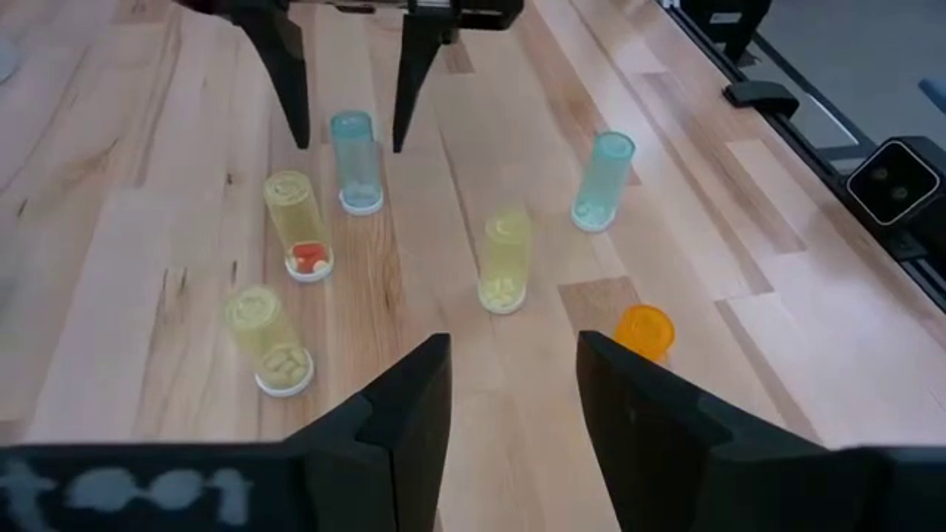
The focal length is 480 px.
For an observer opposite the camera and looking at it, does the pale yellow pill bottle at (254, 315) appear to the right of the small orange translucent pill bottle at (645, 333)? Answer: yes
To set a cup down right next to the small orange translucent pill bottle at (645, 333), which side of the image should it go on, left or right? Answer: right
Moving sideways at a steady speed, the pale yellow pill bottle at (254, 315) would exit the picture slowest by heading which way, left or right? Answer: right
